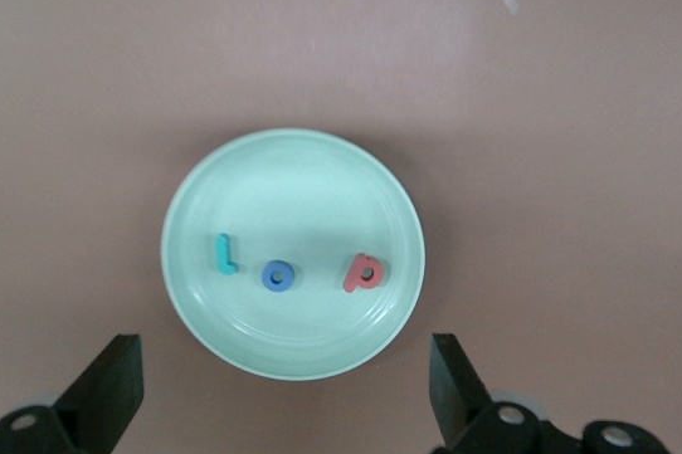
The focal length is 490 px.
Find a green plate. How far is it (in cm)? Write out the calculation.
Location: (298, 198)
Opposite edges: (162, 254), (424, 254)
Size in pixels = 424 - 162 = 262 px
Actual size ≈ 19.7 cm
Distance from the camera = focal length × actual size / size in pixels = 490 × 19.7 / 262 = 36.8 cm
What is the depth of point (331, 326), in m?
0.39
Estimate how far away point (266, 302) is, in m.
0.40
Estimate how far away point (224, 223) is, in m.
0.39
